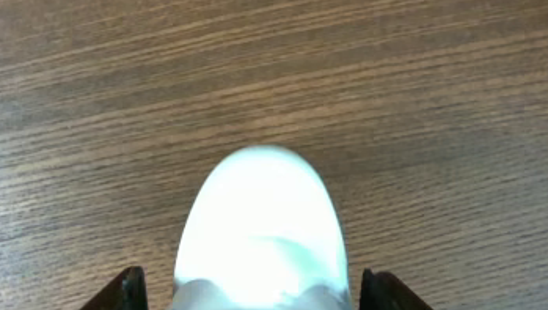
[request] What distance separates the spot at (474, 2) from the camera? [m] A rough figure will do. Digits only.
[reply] 0.19
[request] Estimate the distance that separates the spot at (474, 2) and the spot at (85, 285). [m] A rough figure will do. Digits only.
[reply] 0.18
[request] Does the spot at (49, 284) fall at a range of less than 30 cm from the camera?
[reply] Yes
